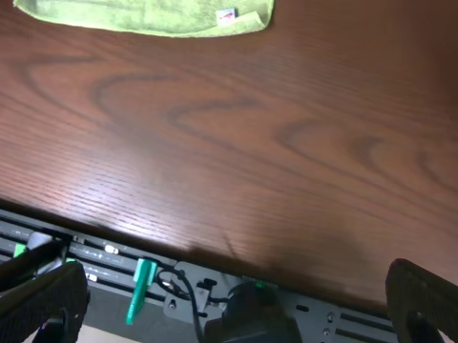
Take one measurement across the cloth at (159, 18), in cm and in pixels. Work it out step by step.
Physical size: about 27.9 cm
Edges: (37, 18), (270, 18)
Size in the image = 270 - 37 = 233 px
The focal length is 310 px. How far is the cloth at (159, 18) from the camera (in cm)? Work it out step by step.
Distance = focal length * physical size / size in the image = 310 * 27.9 / 233 = 37.1 cm
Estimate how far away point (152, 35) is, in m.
0.37
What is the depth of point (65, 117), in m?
0.38
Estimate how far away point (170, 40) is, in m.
0.37
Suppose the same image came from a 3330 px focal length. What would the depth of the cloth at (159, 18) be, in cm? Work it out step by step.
Distance = focal length * physical size / size in the image = 3330 * 27.9 / 233 = 398.7 cm
